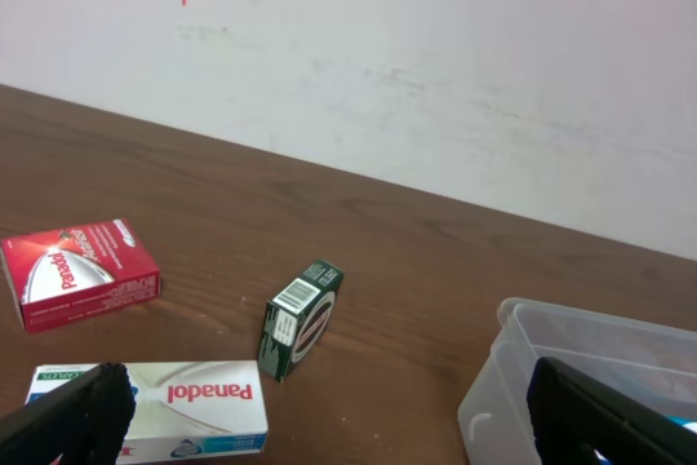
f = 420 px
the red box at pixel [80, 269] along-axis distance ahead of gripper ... 177 millimetres
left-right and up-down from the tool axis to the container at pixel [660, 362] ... Right 233 millimetres, down 132 millimetres
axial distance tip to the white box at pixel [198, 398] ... 99 millimetres
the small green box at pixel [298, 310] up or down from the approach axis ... Down
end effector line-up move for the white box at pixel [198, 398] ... Left 68 millimetres, down 114 millimetres
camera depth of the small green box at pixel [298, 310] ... 260 millimetres
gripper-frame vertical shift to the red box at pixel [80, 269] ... Down 77 millimetres
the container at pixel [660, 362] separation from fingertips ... 305 millimetres
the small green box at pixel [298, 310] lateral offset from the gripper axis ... Left 13 millimetres
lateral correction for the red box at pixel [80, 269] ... Left
